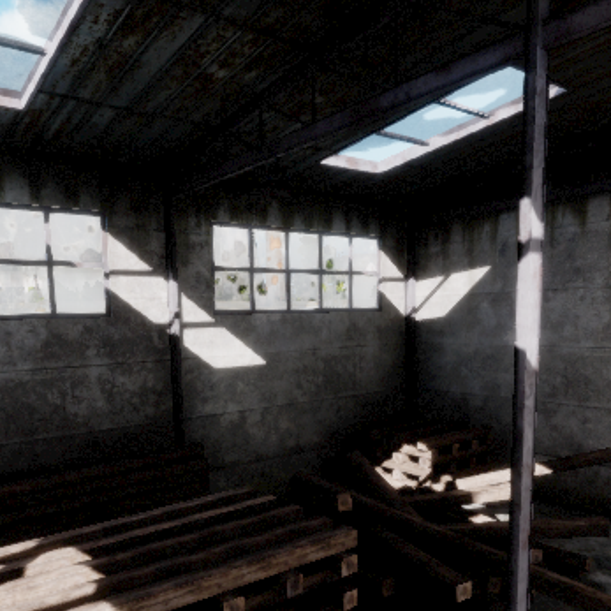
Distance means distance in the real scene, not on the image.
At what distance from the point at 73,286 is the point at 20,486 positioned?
48.0 metres

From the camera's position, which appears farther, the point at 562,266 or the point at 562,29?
the point at 562,266

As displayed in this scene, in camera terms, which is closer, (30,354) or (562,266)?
(30,354)

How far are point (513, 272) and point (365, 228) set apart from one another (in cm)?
397

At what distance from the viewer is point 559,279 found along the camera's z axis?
1400cm

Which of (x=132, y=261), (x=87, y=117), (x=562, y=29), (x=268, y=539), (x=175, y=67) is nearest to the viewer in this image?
(x=562, y=29)

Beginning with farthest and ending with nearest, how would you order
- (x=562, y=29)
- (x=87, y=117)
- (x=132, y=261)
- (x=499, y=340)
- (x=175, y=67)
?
(x=499, y=340)
(x=132, y=261)
(x=87, y=117)
(x=175, y=67)
(x=562, y=29)

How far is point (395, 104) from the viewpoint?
7438 millimetres

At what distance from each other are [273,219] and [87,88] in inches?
236

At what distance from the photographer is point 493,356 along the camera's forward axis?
1516 cm

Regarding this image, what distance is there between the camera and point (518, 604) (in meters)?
5.94

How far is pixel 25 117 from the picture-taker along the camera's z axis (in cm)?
930

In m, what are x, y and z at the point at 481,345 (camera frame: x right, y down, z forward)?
(4.59, 1.20, 15.44)

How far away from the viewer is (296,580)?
602 cm

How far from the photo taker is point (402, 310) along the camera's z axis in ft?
56.0

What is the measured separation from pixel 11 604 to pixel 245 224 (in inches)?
394

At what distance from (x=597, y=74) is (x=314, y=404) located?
8.90 meters

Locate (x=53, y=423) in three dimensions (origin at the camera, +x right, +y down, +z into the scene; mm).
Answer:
(-4934, 2319, 10366)

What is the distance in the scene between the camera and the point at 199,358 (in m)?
12.6

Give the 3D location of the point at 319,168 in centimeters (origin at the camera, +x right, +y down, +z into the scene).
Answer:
(23, -297, 1344)

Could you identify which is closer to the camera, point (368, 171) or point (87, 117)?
point (87, 117)

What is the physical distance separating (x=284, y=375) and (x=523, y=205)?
29.4 ft

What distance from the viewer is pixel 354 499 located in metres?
9.34
